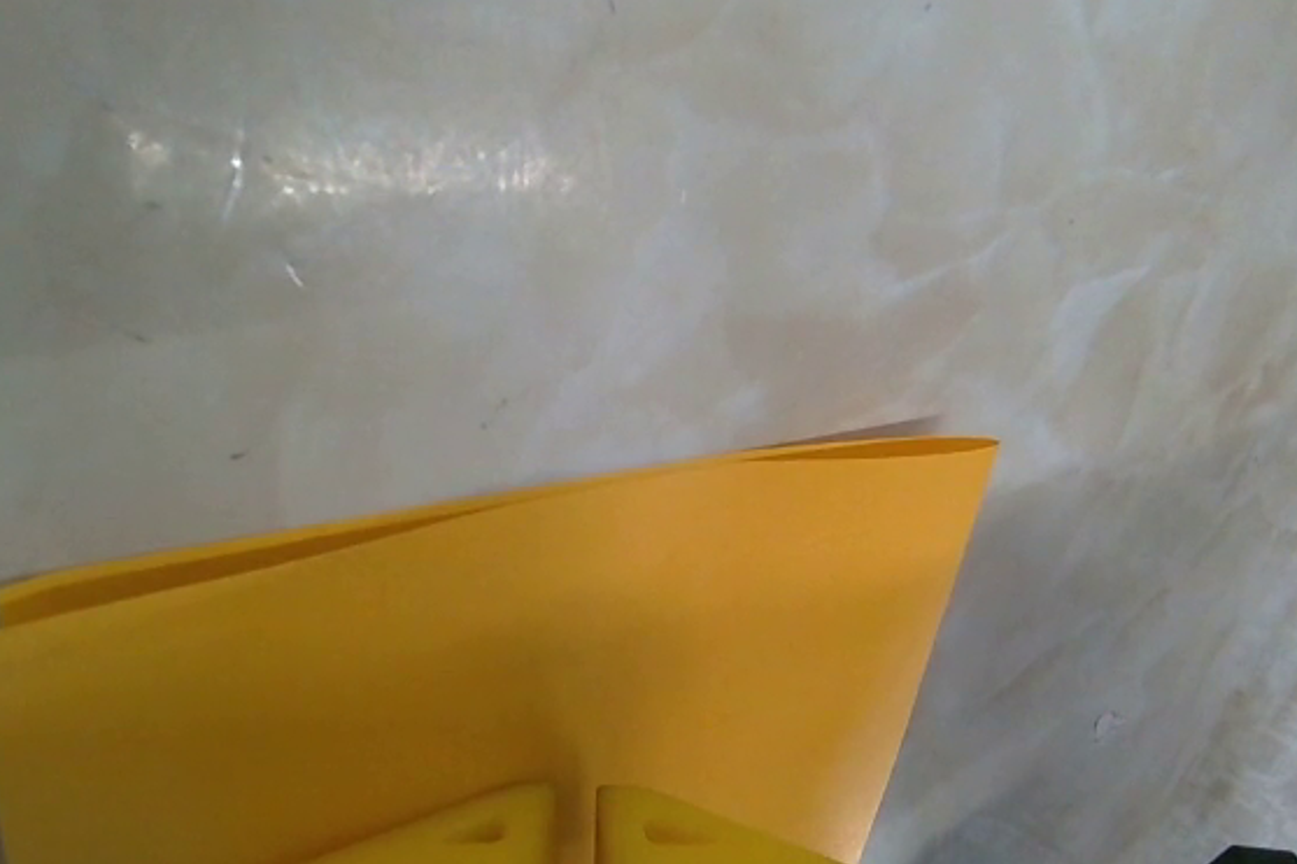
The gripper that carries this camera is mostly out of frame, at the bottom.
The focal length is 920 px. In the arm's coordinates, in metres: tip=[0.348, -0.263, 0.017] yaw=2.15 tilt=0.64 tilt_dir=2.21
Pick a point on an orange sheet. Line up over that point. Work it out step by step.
Orange sheet: pixel (704, 632)
Going straight down, the gripper lands at: (566, 820)
Offset right in the picture ≈ 0.016 m
Offset up in the picture ≈ 0.018 m
Picture right, in the arm's axes = (cos(yaw), sin(yaw)) = (cos(2.15), sin(2.15)) = (-0.547, 0.837)
Picture up, in the arm's axes = (-sin(yaw), cos(yaw)) = (-0.837, -0.547)
Move = offset right × picture right + offset up × picture up = 0.016 × (-0.547, 0.837) + 0.018 × (-0.837, -0.547) = (-0.024, 0.004) m
Target = tip + move = (0.348, -0.263) + (-0.024, 0.004) = (0.324, -0.259) m
Distance to move = √((-0.024)² + 0.004²) = 0.024 m
Lined up before moving (within 0.02 m)? 0.024 ≥ 0.02, so no
